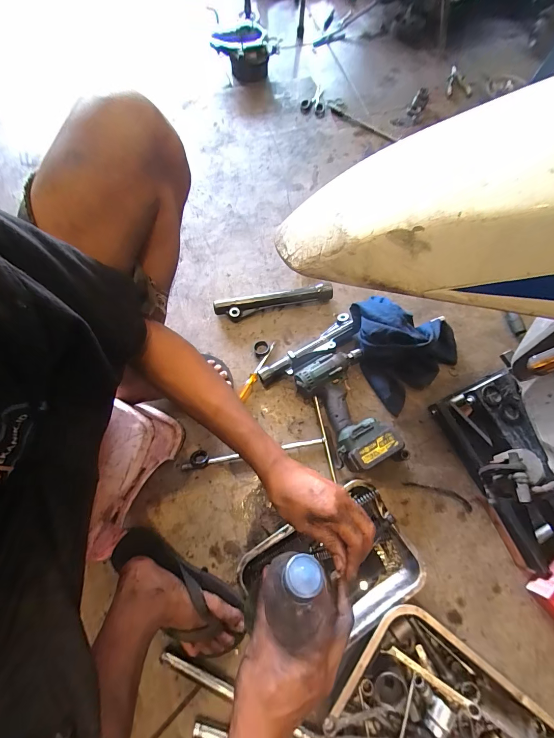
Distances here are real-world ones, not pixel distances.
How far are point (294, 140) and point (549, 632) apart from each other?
129.1cm

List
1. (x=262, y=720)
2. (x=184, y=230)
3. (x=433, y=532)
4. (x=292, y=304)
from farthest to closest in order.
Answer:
(x=184, y=230)
(x=292, y=304)
(x=433, y=532)
(x=262, y=720)

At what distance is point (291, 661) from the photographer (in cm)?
26.3

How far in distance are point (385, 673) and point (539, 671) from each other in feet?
1.02

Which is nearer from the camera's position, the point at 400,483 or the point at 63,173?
the point at 63,173

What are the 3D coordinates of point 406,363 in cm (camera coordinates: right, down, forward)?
(29.3, -1.3, 69.6)

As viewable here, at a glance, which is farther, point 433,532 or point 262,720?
point 433,532

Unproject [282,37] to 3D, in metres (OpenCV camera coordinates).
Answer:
(0.017, -1.034, 0.963)

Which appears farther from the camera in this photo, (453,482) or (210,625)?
(453,482)

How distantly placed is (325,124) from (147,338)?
3.086 ft

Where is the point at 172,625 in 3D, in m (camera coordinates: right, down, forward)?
(-0.168, 0.414, 0.497)

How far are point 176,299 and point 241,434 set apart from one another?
545 mm

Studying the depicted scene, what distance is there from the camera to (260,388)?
2.332ft

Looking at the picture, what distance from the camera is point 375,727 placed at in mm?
520

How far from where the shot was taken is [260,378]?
69.7cm

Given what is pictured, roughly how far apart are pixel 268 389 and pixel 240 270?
12.73 inches

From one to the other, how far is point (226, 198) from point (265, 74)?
422 mm

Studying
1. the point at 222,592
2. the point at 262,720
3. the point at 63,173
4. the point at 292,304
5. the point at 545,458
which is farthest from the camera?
the point at 292,304

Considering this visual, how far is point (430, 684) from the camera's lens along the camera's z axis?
0.53 m

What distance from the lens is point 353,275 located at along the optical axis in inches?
7.00

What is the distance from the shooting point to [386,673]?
0.51m

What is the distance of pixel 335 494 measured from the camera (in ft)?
1.06

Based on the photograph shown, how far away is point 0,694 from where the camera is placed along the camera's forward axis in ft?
0.78
